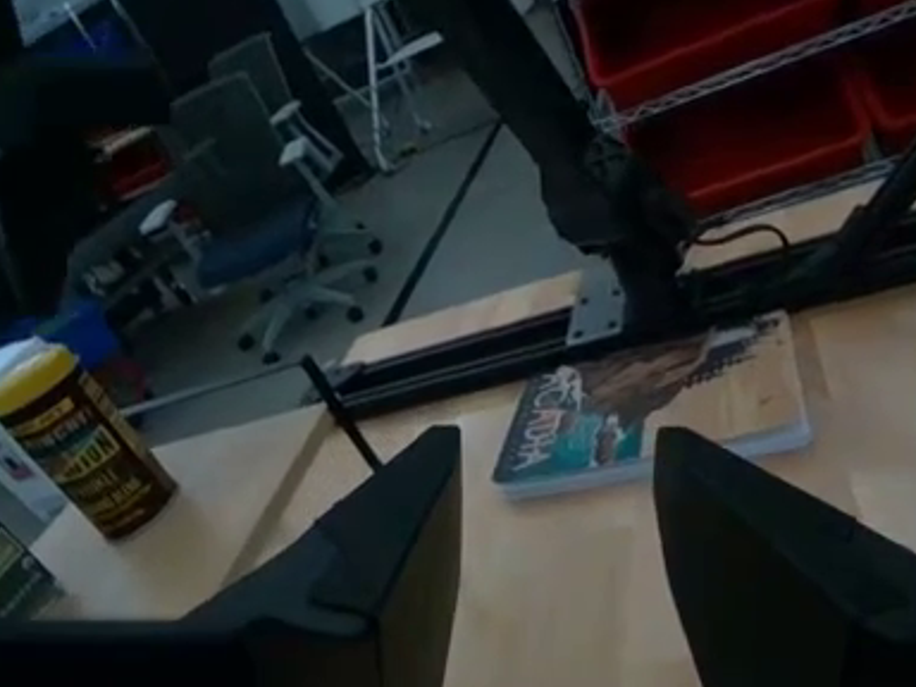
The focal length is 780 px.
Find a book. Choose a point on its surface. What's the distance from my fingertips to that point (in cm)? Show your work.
Where the fingertips would meet: at (571, 468), depth ≈ 11.0 cm
Book: at (714, 382), depth ≈ 54.5 cm
Ahead = object depth − fingertip depth = 54.5 − 11.0 = 43.5 cm
Right of the fingertips ≈ 14.2 cm
Down from the fingertips ≈ 1.6 cm
Distance = √(ahead² + right² + down²) = √(43.5² + 14.2² + 1.6²) = 45.8 cm
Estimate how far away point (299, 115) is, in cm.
336.0
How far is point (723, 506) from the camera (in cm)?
8.4
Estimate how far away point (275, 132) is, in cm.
322.1
